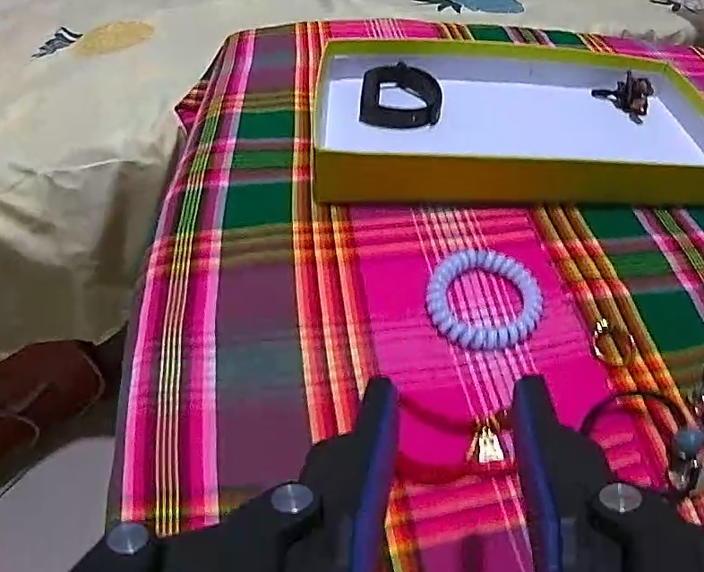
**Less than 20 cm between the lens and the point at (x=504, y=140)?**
no

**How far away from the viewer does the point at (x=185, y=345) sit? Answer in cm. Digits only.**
23.1

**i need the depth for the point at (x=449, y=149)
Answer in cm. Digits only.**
32.8

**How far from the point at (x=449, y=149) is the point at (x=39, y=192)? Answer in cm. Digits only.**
37.3

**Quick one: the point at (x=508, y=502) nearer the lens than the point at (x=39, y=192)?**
yes

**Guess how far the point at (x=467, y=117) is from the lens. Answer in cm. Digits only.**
35.5

